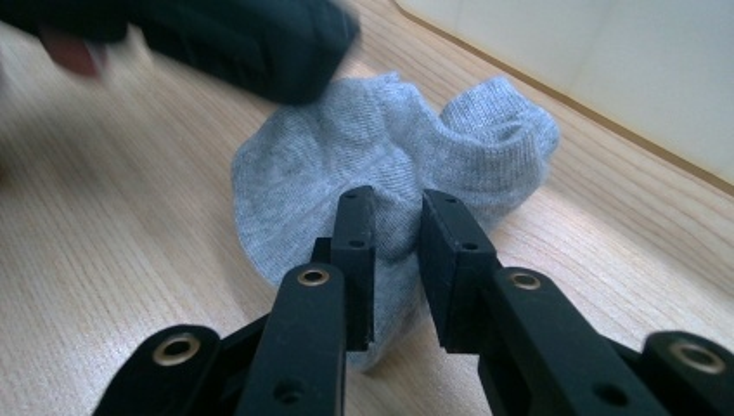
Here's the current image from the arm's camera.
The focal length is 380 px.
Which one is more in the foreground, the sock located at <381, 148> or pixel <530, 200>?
sock located at <381, 148>
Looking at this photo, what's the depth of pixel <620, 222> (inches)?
5.0
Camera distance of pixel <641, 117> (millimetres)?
135
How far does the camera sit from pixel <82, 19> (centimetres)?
6.5
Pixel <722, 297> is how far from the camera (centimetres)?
11.2
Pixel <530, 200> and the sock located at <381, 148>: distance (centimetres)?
6.3
